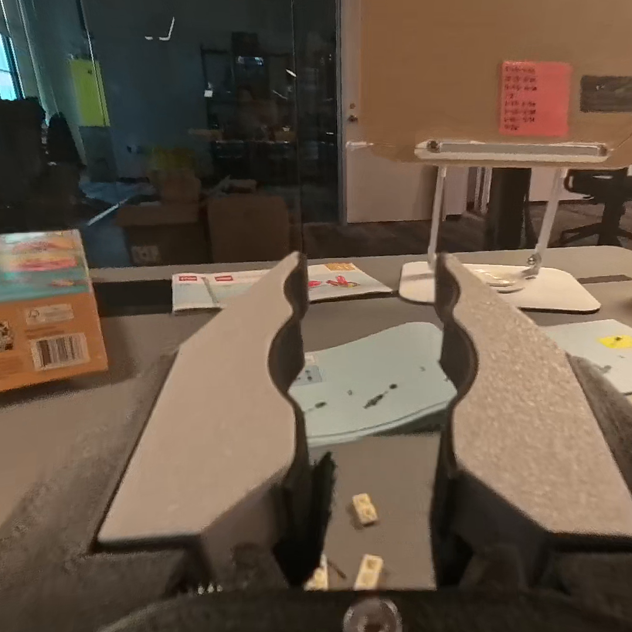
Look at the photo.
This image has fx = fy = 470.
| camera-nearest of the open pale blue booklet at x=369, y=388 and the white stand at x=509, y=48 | the open pale blue booklet |
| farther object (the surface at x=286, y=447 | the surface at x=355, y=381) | the surface at x=355, y=381 |
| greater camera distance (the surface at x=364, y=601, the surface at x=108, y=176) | the surface at x=108, y=176 |
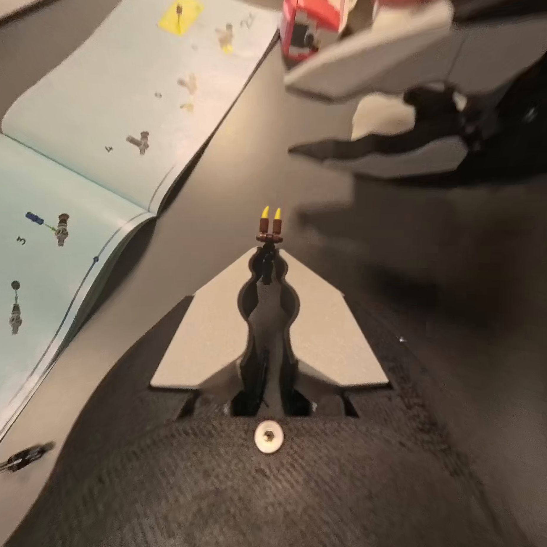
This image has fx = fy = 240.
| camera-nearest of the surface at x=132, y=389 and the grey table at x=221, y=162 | the surface at x=132, y=389 |
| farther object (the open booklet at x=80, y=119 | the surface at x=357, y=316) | the open booklet at x=80, y=119 |
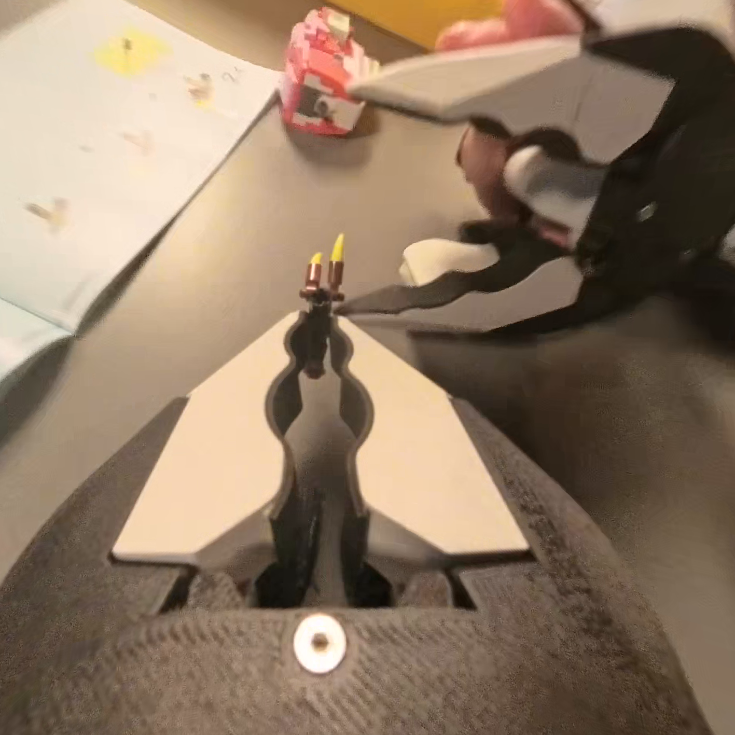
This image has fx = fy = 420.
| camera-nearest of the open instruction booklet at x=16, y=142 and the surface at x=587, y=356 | the open instruction booklet at x=16, y=142 |
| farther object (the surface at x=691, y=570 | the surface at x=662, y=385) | the surface at x=662, y=385 |
